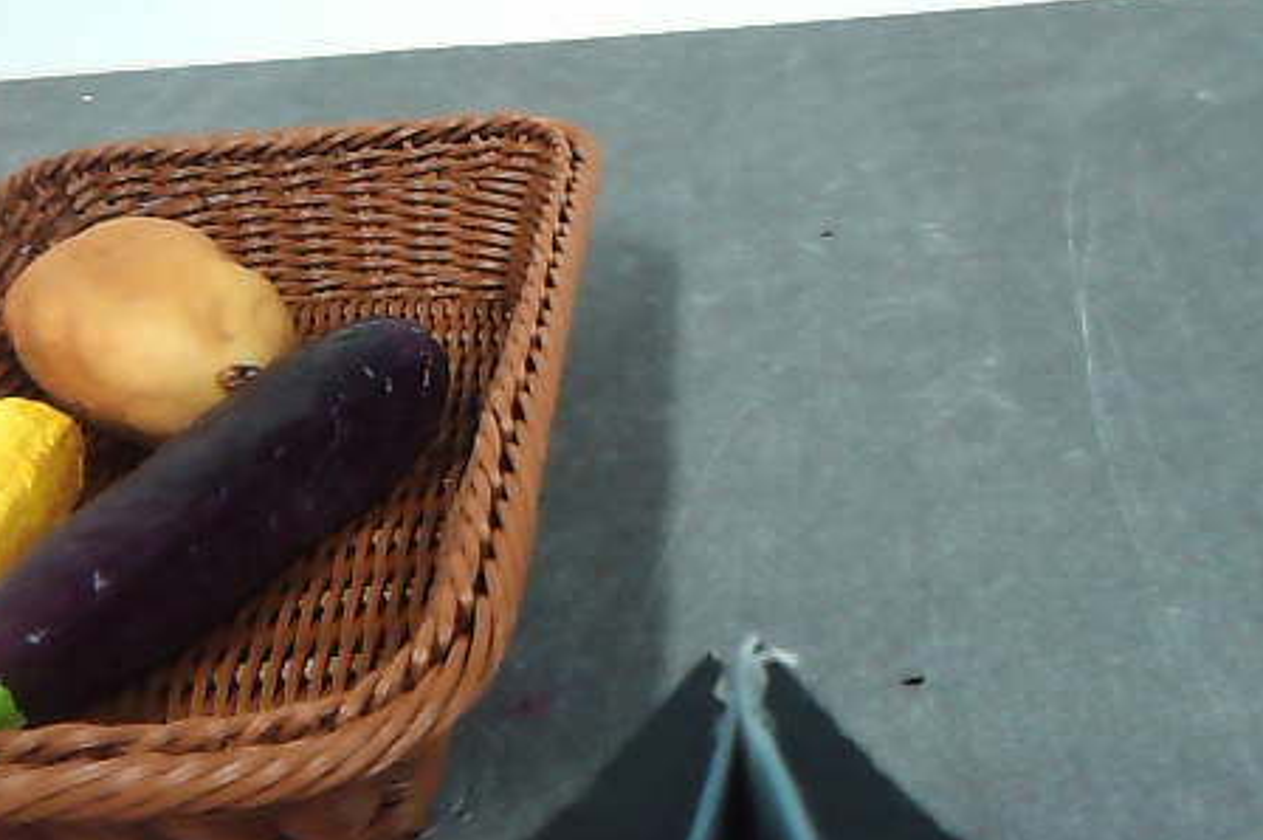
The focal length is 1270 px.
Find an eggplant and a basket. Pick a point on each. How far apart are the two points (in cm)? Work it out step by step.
Eggplant: pixel (156, 562), depth ≈ 27.1 cm
Basket: pixel (274, 759), depth ≈ 20.6 cm
Offset across the image ≈ 5.6 cm
Depth offset = 27.1 - 20.6 = 6.5 cm
Distance = sqrt(offset across the image^2 + depth offset^2) = sqrt(5.6^2 + 6.5^2) = 8.6 cm
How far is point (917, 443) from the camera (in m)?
0.368
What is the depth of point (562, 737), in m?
0.283
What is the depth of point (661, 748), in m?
0.103
